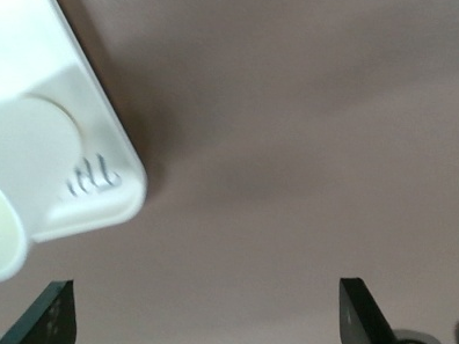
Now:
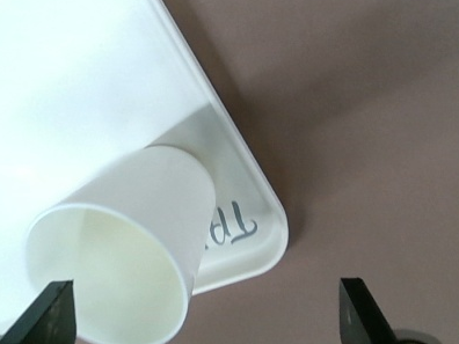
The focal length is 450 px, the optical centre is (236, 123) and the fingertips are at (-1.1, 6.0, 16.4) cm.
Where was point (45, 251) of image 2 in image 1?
out of view
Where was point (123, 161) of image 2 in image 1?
out of view
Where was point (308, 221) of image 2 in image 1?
[166, 179]
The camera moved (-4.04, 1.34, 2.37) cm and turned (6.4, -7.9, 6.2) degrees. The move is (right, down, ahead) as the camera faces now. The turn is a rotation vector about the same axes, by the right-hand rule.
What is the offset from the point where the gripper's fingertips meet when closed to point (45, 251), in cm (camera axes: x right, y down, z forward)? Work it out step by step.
Match in image 1: out of view, so can't triangulate
Depth ≈ 20.0 cm
Right of the camera ≈ -8.6 cm
Down from the camera ≈ 5.8 cm
Offset = (right, down, depth) − fingertips = (-8.6, 5.8, 20.0) − (-1.1, 6.0, 16.4) = (-7.5, -0.2, 3.6) cm
If I closed now, would that point be between the fingertips? no
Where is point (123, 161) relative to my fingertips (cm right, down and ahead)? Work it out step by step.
Match in image 1: out of view, so can't triangulate
Depth ≈ 24.0 cm
Right of the camera = (x − centre x) × depth ÷ focal length = (123 − 236) × 24.0 ÷ 450 = -6.0 cm
Down from the camera = (y − centre y) × depth ÷ focal length = (161 − 123) × 24.0 ÷ 450 = 2.0 cm
Offset = (right, down, depth) − fingertips = (-6.0, 2.0, 24.0) − (-1.1, 6.0, 16.4) = (-4.9, -4.0, 7.6) cm
If I closed now, would that point be between the fingertips? no
